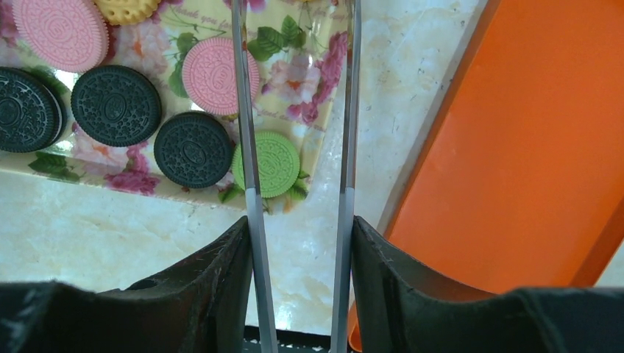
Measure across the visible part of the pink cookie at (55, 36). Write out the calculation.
True span ≈ 4.6 cm
Edges: (20, 36), (107, 36)
Span in pixels = 107 - 20 = 87 px
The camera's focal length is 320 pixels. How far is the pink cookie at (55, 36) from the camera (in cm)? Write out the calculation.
Depth = focal length × true span / span in pixels = 320 × 4.6 / 87 = 16.9 cm
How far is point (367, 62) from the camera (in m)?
0.210
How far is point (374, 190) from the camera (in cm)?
23.7
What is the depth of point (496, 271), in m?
0.277
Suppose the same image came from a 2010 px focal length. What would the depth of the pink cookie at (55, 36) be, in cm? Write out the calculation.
Depth = focal length × true span / span in pixels = 2010 × 4.6 / 87 = 106.3 cm
